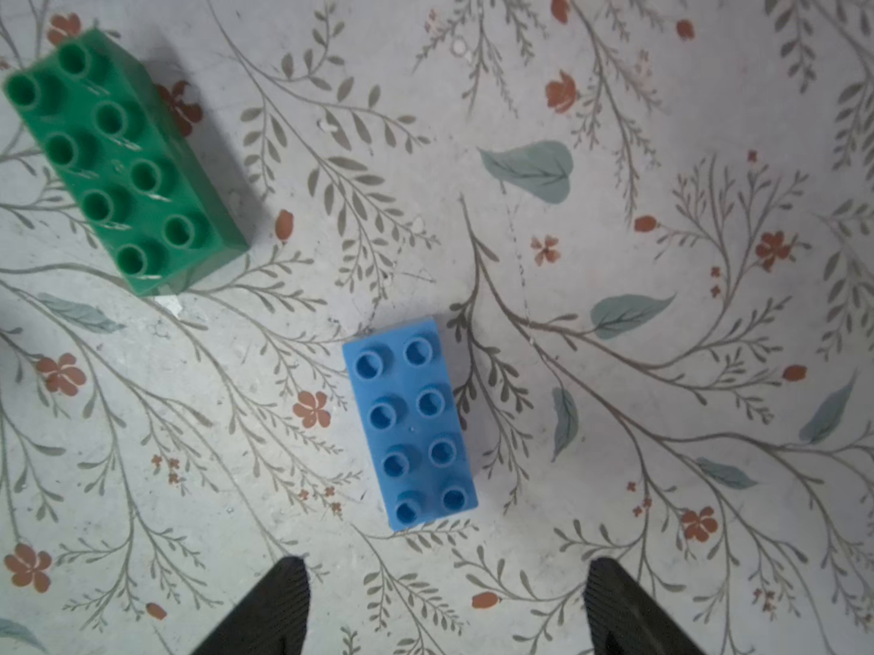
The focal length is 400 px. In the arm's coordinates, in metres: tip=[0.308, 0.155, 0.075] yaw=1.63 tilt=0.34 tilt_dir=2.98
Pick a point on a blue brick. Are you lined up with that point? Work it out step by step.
Blue brick: at (410, 425)
Spot straight below the gripper: (438, 493)
Error right in the picture ≈ -0.010 m
Error up in the picture ≈ 0.023 m
Picture right, in the arm's axes = (cos(yaw), sin(yaw)) = (cos(1.63), sin(1.63)) = (-0.059, 0.998)
Picture up, in the arm's axes = (-sin(yaw), cos(yaw)) = (-0.998, -0.059)
Move = error right · picture right + error up · picture up = -0.010 · (-0.059, 0.998) + 0.023 · (-0.998, -0.059) = (-0.022, -0.011) m
Goal = tip + move = (0.308, 0.155) + (-0.022, -0.011) = (0.286, 0.144) m
Distance to move = √((-0.022)² + (-0.011)²) = 0.025 m
Lined up (within 0.02 m)? 0.025 ≥ 0.02, so no
